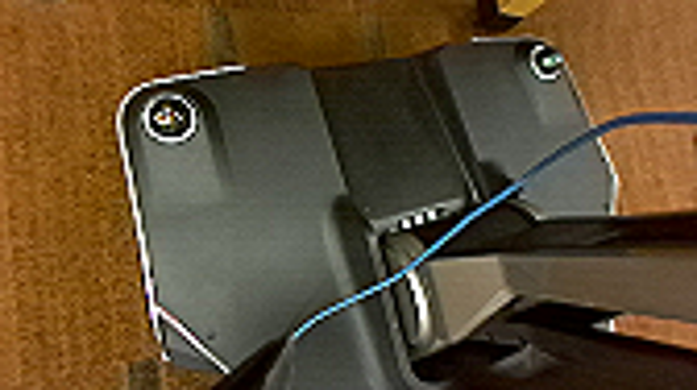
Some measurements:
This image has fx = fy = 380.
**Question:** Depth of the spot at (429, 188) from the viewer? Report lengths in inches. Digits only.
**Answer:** 19.4

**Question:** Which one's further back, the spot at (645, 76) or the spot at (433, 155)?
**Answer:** spot at (645, 76)

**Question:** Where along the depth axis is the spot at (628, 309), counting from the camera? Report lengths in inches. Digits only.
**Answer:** 7.7

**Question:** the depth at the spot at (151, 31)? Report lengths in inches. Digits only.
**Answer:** 26.3

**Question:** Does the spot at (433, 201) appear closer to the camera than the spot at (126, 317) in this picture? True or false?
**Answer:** true

